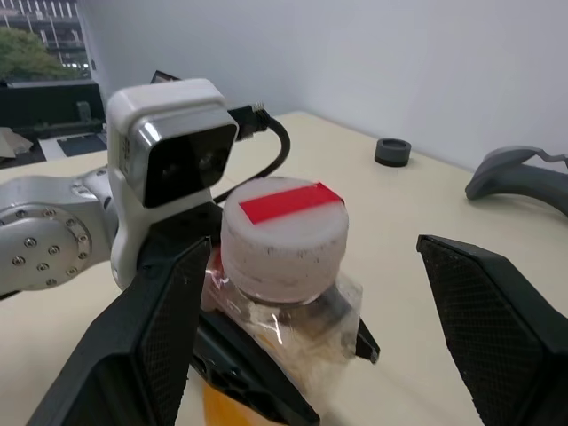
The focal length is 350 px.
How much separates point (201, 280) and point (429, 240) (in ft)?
0.21

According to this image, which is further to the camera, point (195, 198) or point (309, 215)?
point (195, 198)

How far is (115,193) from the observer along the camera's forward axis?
0.16 metres

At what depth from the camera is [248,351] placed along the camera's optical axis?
11.5 cm

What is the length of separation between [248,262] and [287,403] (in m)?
0.05

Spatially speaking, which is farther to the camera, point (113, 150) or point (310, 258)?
point (113, 150)

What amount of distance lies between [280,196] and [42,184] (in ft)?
0.51

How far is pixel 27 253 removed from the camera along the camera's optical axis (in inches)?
7.37

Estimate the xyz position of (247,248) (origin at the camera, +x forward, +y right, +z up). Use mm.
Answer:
(106, -9, -11)

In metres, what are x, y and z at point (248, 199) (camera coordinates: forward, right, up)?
(0.127, -0.010, 0.005)

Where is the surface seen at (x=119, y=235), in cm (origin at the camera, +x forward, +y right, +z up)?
(17.5, -7.8, -1.1)

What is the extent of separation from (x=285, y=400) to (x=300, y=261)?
4.6 centimetres

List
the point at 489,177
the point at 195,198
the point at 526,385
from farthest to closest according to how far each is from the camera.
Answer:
the point at 489,177 → the point at 195,198 → the point at 526,385

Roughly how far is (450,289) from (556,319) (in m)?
0.03

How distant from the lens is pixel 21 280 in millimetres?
193

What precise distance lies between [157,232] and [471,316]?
13.7 centimetres

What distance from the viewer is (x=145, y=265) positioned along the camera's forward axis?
0.08m

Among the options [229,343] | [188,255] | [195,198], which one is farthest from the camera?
[195,198]

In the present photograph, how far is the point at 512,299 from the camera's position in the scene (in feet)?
0.22

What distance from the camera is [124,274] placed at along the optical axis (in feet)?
0.59

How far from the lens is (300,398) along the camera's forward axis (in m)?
0.11

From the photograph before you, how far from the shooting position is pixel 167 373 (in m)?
0.07

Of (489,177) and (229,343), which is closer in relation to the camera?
(229,343)
